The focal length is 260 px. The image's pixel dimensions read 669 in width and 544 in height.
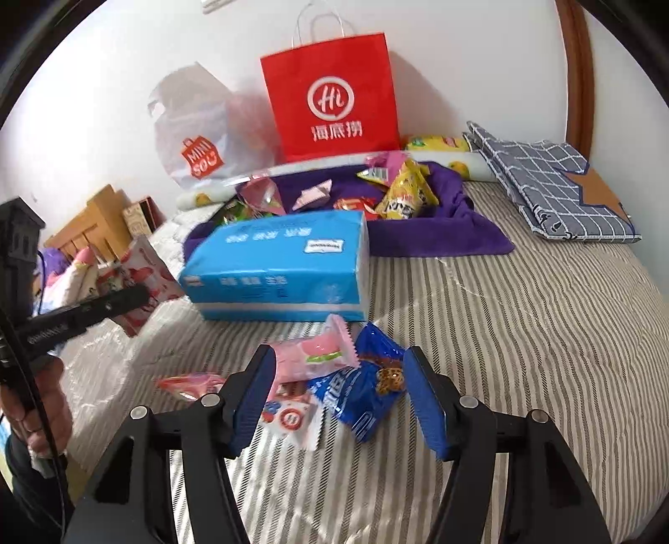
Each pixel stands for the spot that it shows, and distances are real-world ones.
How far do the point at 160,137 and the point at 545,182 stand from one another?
72.3cm

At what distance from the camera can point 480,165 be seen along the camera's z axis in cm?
35.7

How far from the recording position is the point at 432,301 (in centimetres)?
20.2

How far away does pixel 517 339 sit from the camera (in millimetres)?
158

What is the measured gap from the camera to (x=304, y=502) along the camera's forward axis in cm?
10.4

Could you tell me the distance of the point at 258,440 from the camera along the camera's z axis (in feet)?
0.450

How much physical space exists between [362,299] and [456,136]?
0.510 meters

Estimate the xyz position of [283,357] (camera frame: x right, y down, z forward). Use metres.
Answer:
(-0.036, 0.047, 0.159)

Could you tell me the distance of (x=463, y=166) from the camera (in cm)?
36.2

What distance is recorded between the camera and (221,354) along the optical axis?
0.635 ft

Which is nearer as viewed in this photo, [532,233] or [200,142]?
[532,233]

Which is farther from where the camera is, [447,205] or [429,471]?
[447,205]

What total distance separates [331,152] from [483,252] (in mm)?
343

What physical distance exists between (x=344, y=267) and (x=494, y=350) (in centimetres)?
12.2

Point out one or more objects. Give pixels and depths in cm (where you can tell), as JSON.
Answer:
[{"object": "pink packet", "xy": [314, 356], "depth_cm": 15.5}, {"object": "folded checked cloth", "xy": [552, 184]}, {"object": "blue cookie packet", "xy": [360, 398], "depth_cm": 13.6}, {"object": "white-and-red packet", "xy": [293, 419], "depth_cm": 14.2}]

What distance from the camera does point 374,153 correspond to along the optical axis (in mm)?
400

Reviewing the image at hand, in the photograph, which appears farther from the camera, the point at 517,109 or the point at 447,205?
the point at 517,109

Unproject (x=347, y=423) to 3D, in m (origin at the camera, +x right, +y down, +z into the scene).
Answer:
(0.005, 0.078, 0.132)
